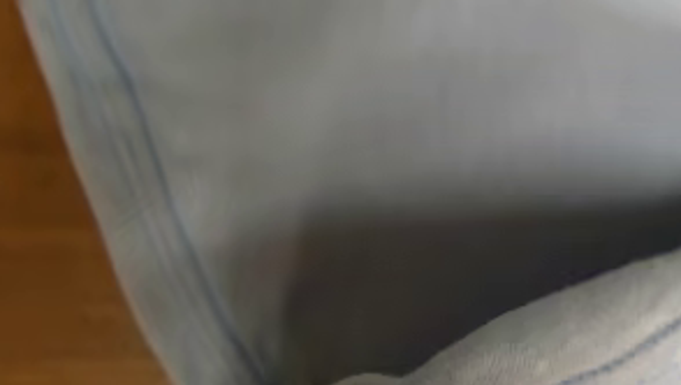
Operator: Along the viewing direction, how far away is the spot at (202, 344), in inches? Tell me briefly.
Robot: 7.9 in.
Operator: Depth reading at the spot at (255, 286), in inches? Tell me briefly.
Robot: Approximately 7.7 in.
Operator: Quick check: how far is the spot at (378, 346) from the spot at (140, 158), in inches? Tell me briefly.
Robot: Just about 3.1 in.
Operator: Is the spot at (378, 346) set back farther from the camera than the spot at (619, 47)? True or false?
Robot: True
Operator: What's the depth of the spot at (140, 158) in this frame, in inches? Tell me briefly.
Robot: Roughly 7.3 in.
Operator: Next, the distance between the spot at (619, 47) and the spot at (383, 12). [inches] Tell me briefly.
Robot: Estimated: 2.3 in.
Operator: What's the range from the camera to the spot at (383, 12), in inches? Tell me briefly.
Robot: 6.8 in from the camera.
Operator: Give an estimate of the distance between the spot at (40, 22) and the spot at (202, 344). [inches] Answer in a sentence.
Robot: It's about 3.5 in.
